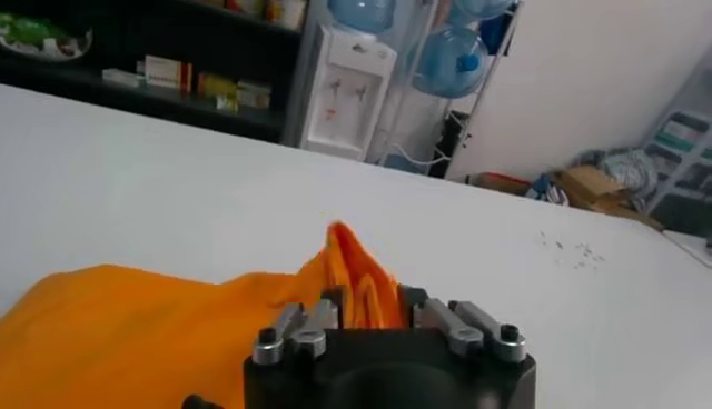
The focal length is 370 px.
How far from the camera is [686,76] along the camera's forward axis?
2099 millimetres

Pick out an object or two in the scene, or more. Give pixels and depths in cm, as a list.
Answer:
- orange T-shirt (135,335): 22.7 cm

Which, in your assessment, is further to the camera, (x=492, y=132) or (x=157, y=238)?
(x=492, y=132)

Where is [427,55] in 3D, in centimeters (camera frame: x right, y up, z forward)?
(28.0, 62.5, 149.1)

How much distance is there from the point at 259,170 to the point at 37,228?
0.24 meters

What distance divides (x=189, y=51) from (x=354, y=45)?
78.1 centimetres

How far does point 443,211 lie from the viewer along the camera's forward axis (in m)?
0.54

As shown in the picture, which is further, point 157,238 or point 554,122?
point 554,122

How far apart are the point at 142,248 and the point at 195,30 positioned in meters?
1.58

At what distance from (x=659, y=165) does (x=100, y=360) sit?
9.404 ft

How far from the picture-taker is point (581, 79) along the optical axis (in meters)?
2.01

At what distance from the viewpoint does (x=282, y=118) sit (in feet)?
5.47

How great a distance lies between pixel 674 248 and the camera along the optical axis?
2.266 ft

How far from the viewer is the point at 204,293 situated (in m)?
0.27

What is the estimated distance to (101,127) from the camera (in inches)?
18.19

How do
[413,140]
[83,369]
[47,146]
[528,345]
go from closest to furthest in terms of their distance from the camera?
[83,369], [528,345], [47,146], [413,140]

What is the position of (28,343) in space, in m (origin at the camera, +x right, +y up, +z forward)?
(-0.188, -0.077, 0.206)

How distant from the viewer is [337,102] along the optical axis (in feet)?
4.90
